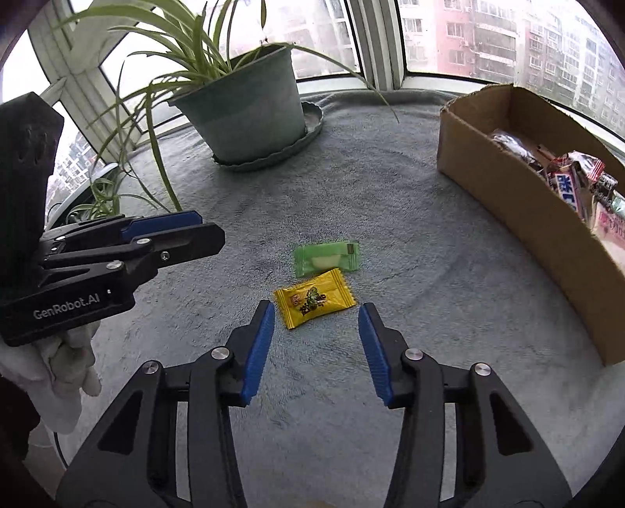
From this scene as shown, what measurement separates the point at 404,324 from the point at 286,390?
83mm

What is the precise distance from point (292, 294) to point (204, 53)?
244mm

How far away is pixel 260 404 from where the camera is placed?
12.6 cm

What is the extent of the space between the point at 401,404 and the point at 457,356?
0.08 meters

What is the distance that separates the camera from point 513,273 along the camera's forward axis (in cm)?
12.5

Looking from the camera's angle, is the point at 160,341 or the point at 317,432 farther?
the point at 160,341

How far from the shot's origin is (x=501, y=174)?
12.1 cm

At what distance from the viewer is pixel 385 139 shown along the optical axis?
234 millimetres

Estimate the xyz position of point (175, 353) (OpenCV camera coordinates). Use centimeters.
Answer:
(-11.2, 8.7, 15.8)

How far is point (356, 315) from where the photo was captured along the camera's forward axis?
145 mm

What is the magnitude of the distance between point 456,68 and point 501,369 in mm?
390

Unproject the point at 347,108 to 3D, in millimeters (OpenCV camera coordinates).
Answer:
(46, -193, 294)

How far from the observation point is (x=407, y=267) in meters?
0.15

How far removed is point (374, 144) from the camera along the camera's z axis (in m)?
0.23

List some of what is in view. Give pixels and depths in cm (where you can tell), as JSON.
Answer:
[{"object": "yellow candy packet", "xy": [315, 299], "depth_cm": 14.9}, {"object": "green candy packet", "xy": [326, 258], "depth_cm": 16.9}, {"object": "cardboard box", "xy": [519, 203]}]

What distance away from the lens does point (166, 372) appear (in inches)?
2.58

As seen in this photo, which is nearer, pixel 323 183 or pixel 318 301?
pixel 318 301

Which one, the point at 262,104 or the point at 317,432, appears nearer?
the point at 317,432
